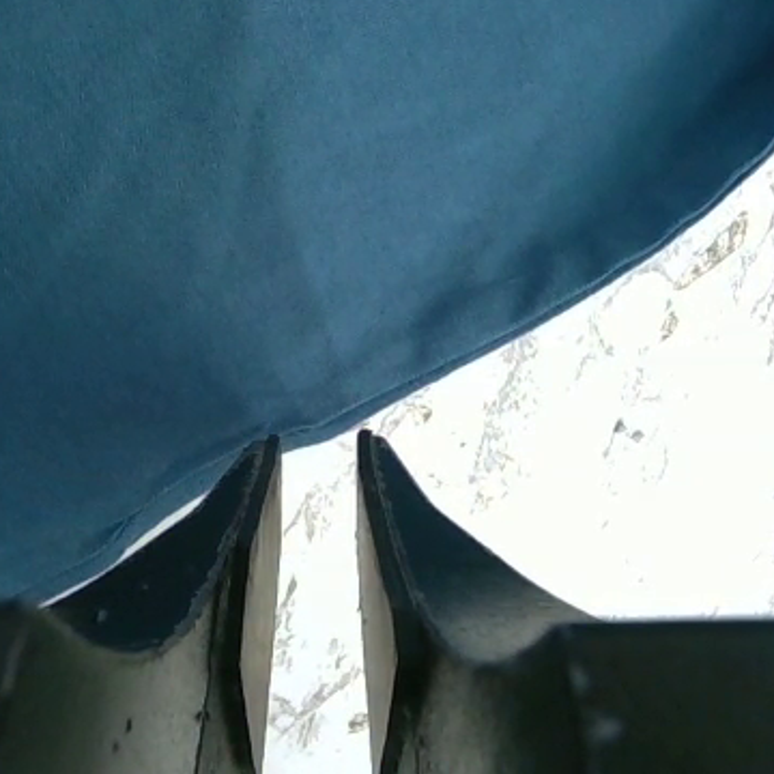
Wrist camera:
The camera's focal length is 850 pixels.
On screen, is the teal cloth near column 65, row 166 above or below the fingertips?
In the shot, the teal cloth near column 65, row 166 is above the fingertips.
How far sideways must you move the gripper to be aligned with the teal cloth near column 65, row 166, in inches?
About 1.5 in left.
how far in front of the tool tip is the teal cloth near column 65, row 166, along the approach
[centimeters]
It's 2.4 cm.
